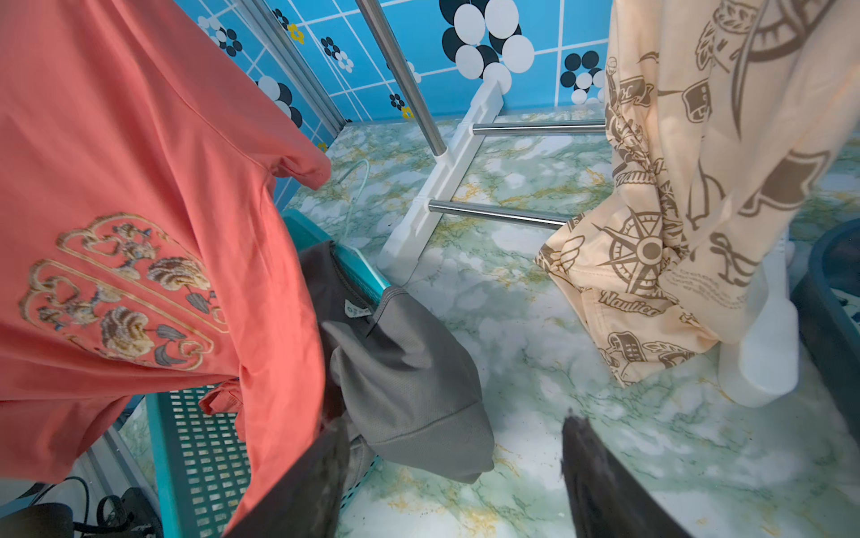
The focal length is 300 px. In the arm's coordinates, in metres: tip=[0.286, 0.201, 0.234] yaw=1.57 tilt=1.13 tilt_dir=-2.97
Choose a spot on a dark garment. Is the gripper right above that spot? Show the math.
Dark garment: at (401, 368)
Going straight down, the gripper lands at: (532, 477)
Offset right in the picture ≈ -0.066 m
Offset up in the picture ≈ 0.054 m
Picture right, in the arm's axes = (cos(yaw), sin(yaw)) = (cos(1.57), sin(1.57)) = (0.001, 1.000)
Picture up, in the arm's axes = (-sin(yaw), cos(yaw)) = (-1.000, 0.001)
Move = offset right × picture right + offset up × picture up = -0.066 × (0.001, 1.000) + 0.054 × (-1.000, 0.001) = (-0.054, -0.066) m
Goal = tip + move = (0.286, 0.201) + (-0.054, -0.066) = (0.232, 0.135) m
Distance to move = √((-0.054)² + (-0.066)²) = 0.085 m
Lined up (within 0.02 m)? 0.085 ≥ 0.02, so no
